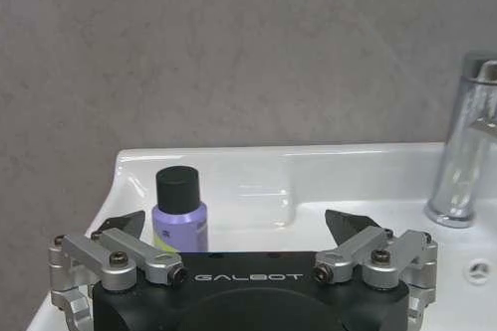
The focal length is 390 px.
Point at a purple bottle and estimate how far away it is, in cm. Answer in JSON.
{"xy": [179, 213], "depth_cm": 29.9}
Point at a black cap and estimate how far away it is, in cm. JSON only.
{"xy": [177, 182], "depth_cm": 29.7}
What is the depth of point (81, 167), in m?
0.52
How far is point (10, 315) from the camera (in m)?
0.60
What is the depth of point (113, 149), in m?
0.51
